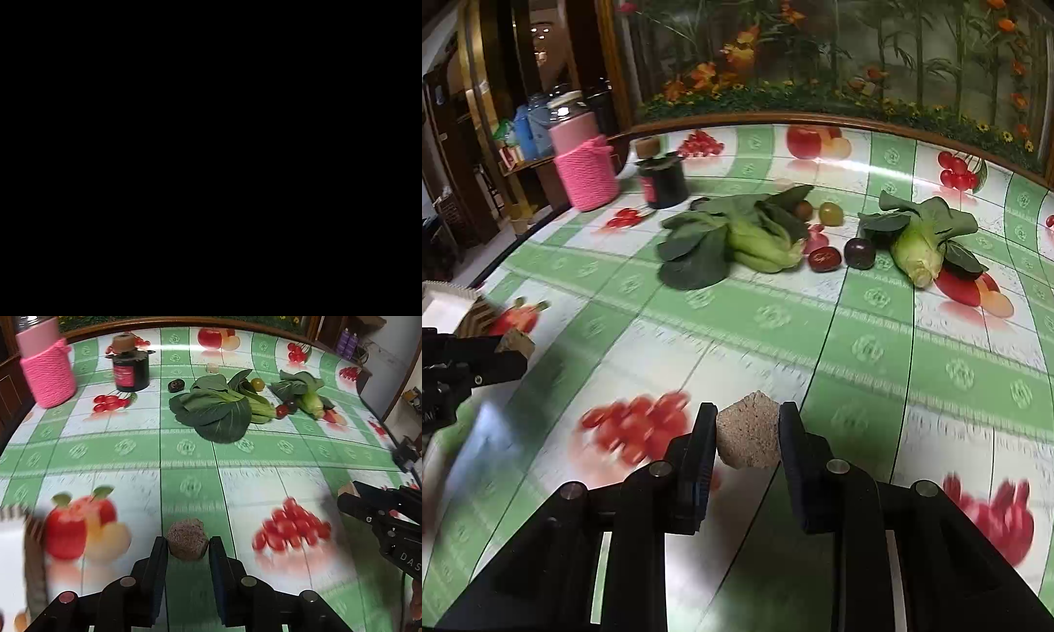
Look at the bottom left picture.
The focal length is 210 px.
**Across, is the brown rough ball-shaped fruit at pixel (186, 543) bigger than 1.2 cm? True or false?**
true

